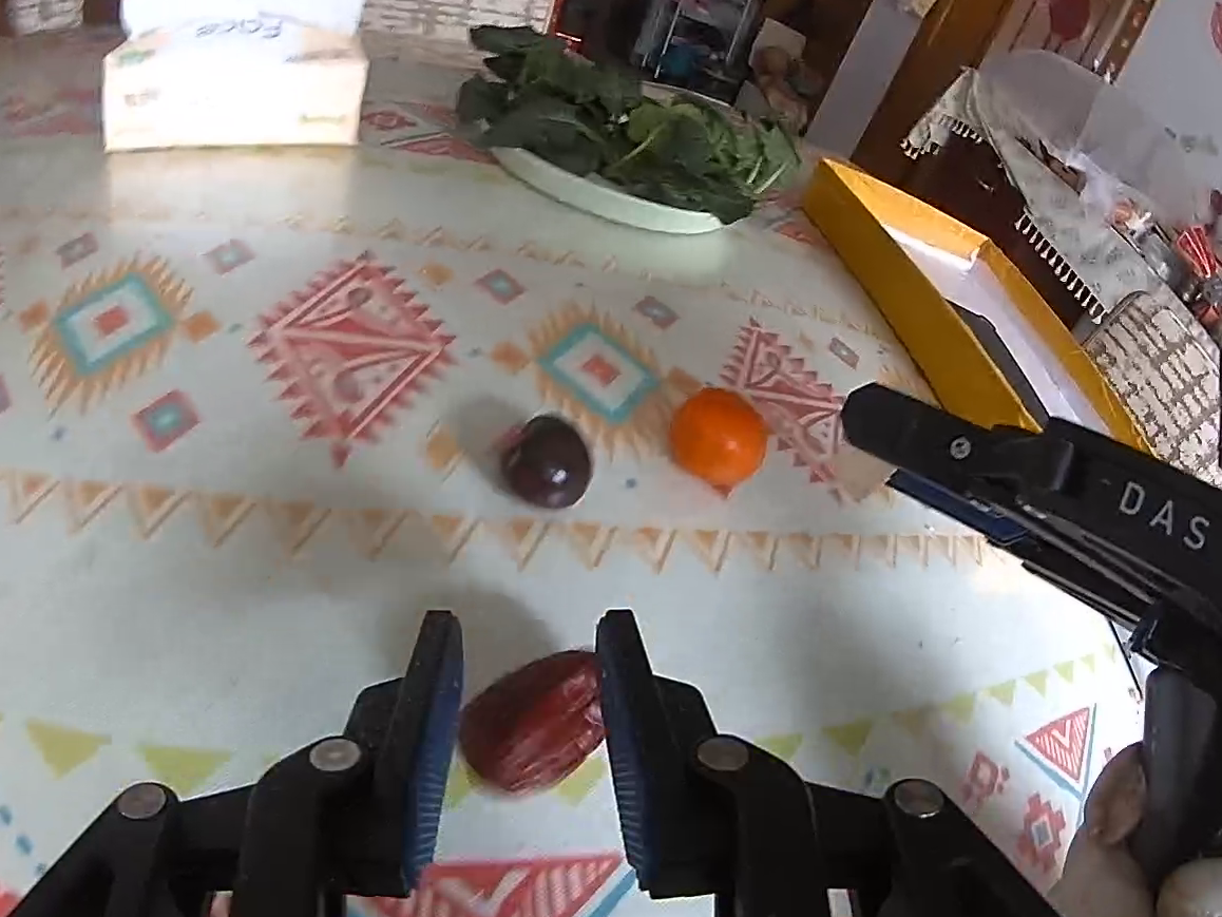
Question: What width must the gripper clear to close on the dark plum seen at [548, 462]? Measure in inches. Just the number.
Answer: 1.0

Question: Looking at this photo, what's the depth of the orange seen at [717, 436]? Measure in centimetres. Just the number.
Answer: 20.5

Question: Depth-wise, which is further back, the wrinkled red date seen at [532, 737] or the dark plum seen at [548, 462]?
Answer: dark plum

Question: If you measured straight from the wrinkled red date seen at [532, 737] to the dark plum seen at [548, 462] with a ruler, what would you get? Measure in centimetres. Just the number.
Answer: 7.7

